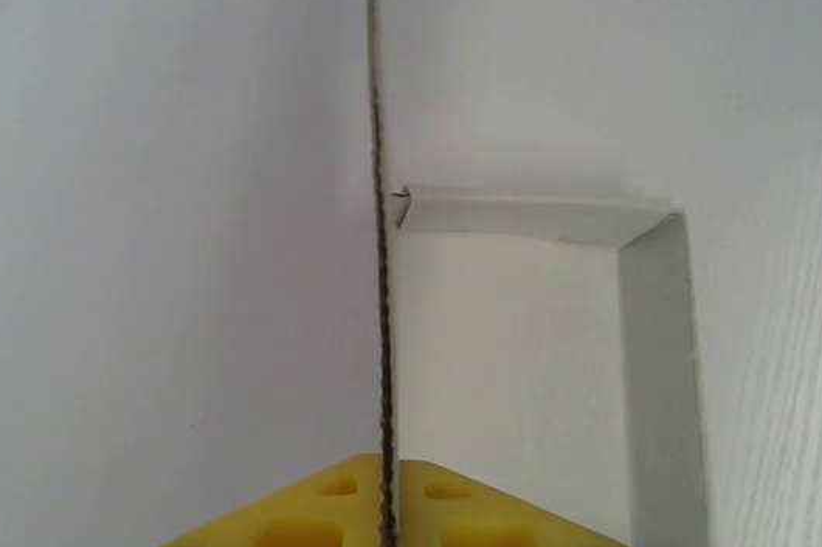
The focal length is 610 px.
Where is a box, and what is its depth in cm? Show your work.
Position in the image: (546, 341)
Edges: (395, 414), (698, 406)
Size in the image = sqrt((698 - 395)**2 + (414 - 406)**2) = 303 px
Physical size ~ 12.3 cm
Depth = focal length * physical size / size in the image = 610 * 12.3 / 303 = 24.8 cm
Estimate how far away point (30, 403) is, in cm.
33.3
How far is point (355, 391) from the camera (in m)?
0.286
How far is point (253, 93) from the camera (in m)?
0.316
